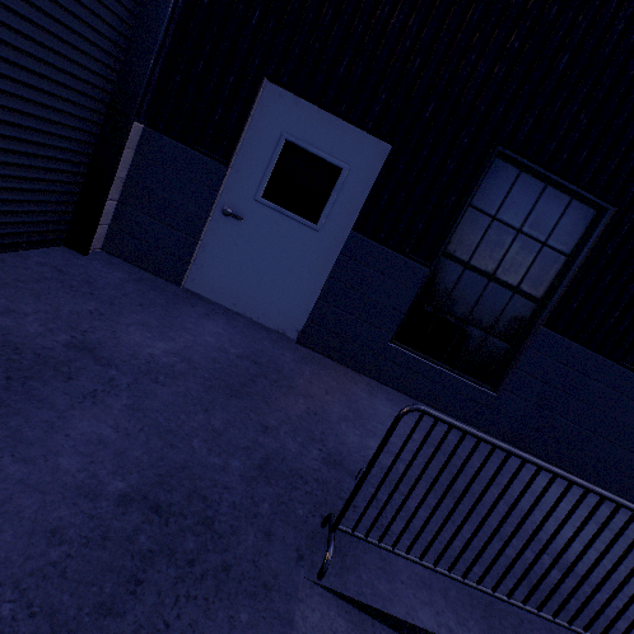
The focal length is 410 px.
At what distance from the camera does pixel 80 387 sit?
104 inches

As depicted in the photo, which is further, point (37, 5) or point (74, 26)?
point (74, 26)

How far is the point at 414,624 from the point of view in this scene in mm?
2099

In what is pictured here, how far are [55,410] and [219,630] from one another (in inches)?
57.6

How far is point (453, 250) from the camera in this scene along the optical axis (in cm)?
464

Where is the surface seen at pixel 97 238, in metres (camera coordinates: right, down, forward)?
(-2.44, -0.89, 4.71)

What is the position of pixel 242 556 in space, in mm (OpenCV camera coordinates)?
(-354, 1162, 2037)

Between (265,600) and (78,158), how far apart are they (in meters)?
4.13

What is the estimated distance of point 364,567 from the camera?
7.54 ft

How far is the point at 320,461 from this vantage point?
3009mm

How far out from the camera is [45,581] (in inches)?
63.1

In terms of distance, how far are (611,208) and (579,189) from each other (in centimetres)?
43

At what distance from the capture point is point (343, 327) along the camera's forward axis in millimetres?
4849

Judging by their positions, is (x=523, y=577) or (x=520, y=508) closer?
(x=523, y=577)

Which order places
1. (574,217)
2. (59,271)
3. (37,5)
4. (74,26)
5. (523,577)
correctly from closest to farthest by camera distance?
(523,577)
(37,5)
(74,26)
(59,271)
(574,217)

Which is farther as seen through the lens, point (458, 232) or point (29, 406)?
point (458, 232)

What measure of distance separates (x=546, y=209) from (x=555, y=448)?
2959 mm

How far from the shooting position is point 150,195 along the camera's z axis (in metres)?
4.66

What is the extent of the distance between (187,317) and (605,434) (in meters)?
5.15

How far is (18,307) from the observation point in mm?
3121

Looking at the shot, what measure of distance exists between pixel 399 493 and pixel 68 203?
4.17m

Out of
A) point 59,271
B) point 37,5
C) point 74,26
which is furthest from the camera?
point 59,271

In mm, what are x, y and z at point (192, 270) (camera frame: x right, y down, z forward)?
(-1458, -562, 4931)
